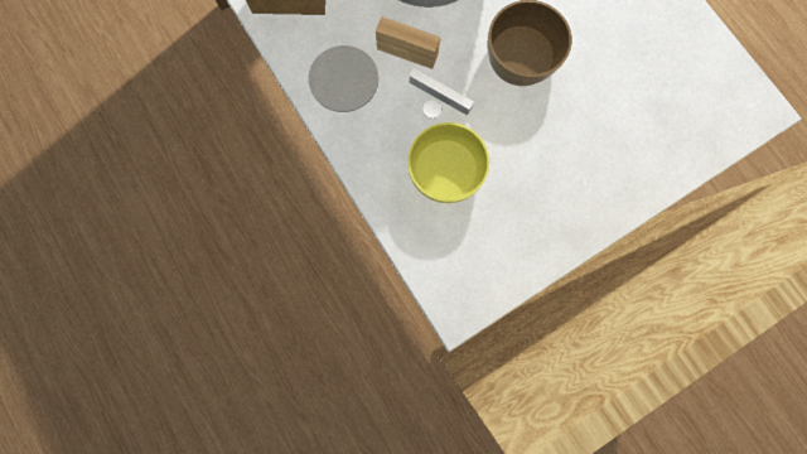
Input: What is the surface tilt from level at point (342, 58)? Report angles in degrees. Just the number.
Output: 0
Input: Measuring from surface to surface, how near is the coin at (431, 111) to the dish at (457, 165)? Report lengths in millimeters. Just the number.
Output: 28
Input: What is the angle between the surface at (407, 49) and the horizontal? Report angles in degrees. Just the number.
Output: 89
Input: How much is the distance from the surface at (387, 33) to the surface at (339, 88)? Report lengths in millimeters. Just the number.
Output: 90
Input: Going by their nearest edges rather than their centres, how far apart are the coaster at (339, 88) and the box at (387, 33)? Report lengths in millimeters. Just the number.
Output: 14
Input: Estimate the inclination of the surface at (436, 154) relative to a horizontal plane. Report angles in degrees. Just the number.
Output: 0
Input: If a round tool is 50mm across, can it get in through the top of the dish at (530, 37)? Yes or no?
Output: Yes
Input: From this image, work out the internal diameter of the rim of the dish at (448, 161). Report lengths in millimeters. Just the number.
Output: 90
